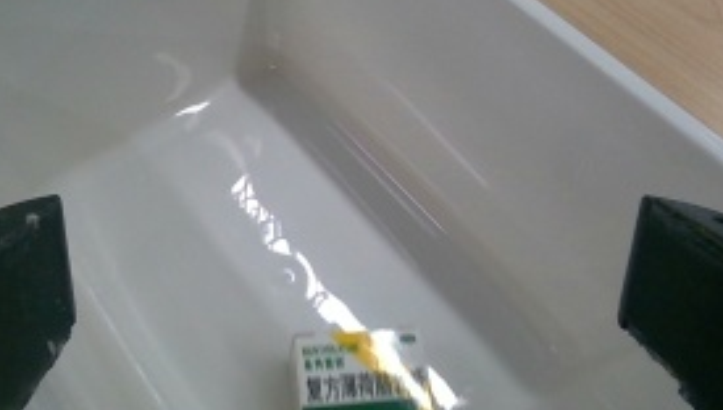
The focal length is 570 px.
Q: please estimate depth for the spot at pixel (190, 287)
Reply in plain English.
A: Roughly 25.8 cm from the viewpoint.
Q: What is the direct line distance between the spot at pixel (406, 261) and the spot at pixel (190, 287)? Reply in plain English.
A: Estimated: 10.2 cm.
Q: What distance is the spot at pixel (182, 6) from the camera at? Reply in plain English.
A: Approximately 25.2 cm.
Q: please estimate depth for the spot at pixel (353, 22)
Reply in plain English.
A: It's roughly 26.9 cm from the lens.
